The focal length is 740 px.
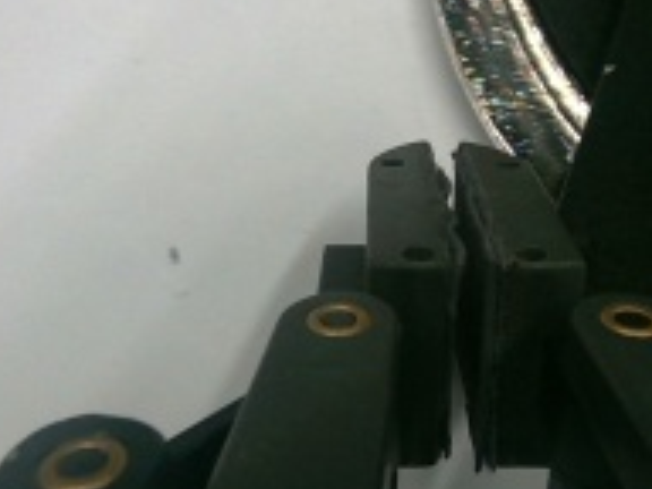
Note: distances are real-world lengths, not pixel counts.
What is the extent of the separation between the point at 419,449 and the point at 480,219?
1.04 inches

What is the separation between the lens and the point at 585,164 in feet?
0.330

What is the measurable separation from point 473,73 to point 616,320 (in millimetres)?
64

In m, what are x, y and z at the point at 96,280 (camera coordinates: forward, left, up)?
(0.115, 0.034, -0.005)

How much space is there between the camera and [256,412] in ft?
0.200

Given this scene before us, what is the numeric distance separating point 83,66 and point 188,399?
63 mm

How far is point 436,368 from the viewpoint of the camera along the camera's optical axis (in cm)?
7.8

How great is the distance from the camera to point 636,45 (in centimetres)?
10.9

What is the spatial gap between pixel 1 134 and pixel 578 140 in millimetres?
93

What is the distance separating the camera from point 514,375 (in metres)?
0.075

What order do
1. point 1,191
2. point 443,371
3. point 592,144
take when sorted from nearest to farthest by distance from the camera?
1. point 443,371
2. point 592,144
3. point 1,191

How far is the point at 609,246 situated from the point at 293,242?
0.047 m

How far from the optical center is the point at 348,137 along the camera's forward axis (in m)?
0.123

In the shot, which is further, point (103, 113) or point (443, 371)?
point (103, 113)

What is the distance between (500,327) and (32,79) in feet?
0.314

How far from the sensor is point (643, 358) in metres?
0.063

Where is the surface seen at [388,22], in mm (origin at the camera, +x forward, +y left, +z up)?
(133, -12, 40)

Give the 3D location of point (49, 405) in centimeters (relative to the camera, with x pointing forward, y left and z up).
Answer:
(10.7, 3.8, -2.3)

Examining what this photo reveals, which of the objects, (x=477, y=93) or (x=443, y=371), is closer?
(x=443, y=371)

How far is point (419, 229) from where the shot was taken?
82 mm

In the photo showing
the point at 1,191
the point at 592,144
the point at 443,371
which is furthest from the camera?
the point at 1,191

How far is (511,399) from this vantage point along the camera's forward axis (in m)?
0.076
